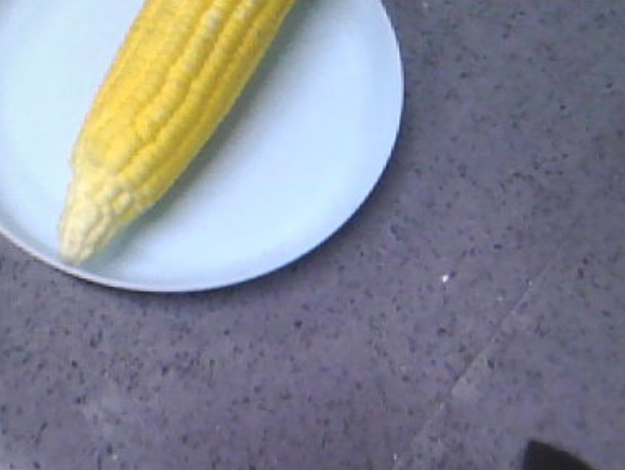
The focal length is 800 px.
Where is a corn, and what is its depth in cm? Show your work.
Location: (205, 27)
Edges: (118, 55), (223, 116)
Size in the image = sqrt((223 - 118)^2 + (116 - 55)^2) = 121 px
Actual size ≈ 4.3 cm
Distance = focal length * actual size / size in the image = 800 * 4.3 / 121 = 28.4 cm
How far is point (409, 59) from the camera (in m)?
0.353
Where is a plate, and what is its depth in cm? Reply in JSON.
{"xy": [38, 18], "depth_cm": 34.2}
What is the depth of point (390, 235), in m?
0.327
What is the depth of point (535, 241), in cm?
33.0
